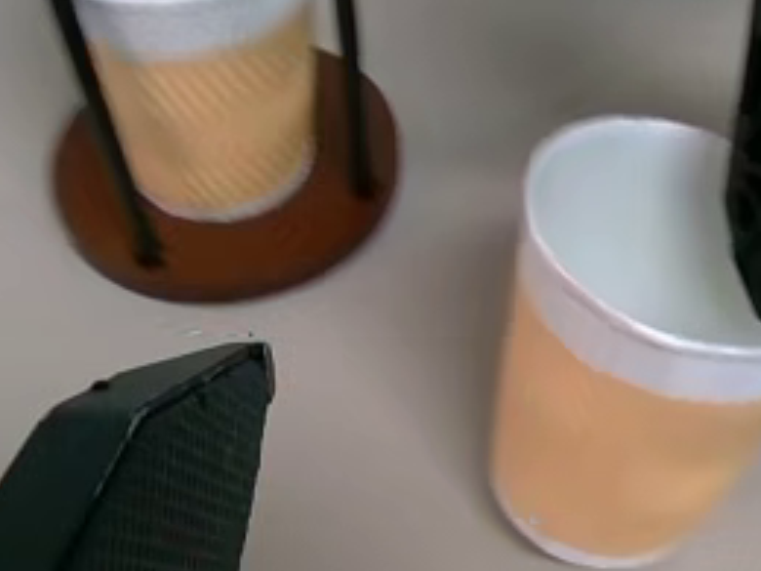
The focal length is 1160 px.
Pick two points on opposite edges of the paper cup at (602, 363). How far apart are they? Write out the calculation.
True span: about 8.8 cm
Endpoints: (501, 506), (721, 199)
Apparent span = sqrt((721 - 501)^2 + (506 - 199)^2) = 378 px
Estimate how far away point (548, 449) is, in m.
0.25
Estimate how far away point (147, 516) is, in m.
0.07
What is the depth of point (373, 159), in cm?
34.3
